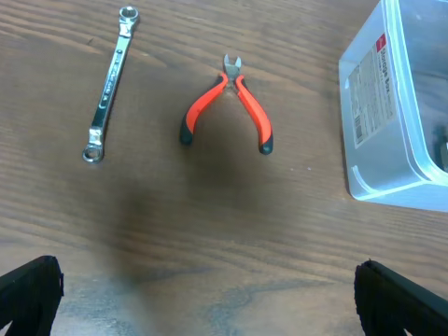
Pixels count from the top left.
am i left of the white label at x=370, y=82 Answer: Yes.
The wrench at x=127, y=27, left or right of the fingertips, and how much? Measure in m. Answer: Left: 0.08 m.
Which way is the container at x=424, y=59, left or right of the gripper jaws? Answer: Right.
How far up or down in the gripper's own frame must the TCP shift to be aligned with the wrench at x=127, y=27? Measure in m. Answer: Up: 0.07 m.
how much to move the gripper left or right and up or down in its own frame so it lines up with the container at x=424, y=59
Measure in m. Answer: Right: 0.24 m, then up: 0.03 m.
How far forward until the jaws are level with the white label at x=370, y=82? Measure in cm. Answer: 17 cm.
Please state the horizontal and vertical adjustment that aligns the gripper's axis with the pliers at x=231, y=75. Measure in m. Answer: Right: 0.02 m, then up: 0.02 m.
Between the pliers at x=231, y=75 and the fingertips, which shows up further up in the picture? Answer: The pliers at x=231, y=75.
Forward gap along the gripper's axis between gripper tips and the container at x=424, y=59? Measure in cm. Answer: 28 cm.
